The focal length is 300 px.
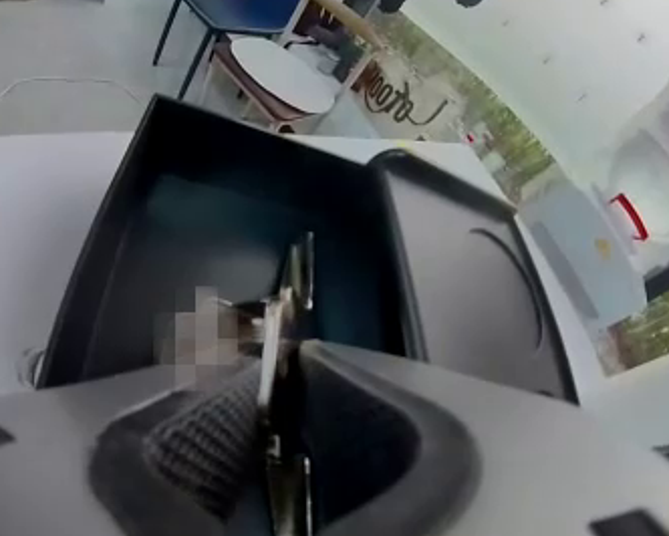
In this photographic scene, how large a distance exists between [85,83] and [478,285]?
1512 mm

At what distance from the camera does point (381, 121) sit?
1083 mm

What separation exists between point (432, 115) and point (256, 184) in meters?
1.12

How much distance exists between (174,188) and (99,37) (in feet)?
5.62

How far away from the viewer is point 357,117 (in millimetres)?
1109

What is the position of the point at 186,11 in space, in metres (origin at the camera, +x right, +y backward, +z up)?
(-0.908, -1.310, 1.592)

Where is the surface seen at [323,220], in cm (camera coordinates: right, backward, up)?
(-0.7, -19.9, 3.1)

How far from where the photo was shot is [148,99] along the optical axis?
1019mm

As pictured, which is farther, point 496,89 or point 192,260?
point 496,89

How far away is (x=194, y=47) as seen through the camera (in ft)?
4.21

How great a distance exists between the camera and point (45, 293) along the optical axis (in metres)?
0.10

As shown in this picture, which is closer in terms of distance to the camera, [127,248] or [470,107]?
[127,248]

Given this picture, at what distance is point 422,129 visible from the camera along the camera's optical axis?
1084 mm

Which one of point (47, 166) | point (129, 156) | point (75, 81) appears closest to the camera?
point (129, 156)

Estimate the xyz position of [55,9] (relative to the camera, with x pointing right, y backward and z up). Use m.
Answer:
(-1.485, -0.804, 1.310)

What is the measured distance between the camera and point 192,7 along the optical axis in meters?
0.79

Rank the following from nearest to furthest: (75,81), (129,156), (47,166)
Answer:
1. (129,156)
2. (47,166)
3. (75,81)

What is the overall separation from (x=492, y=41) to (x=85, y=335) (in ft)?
4.61

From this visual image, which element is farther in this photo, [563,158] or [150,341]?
[563,158]

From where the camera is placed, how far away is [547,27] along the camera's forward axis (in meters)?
0.78

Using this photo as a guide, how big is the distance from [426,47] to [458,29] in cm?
16.3

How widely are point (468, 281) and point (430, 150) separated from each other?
0.916ft

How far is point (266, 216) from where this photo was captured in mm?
181
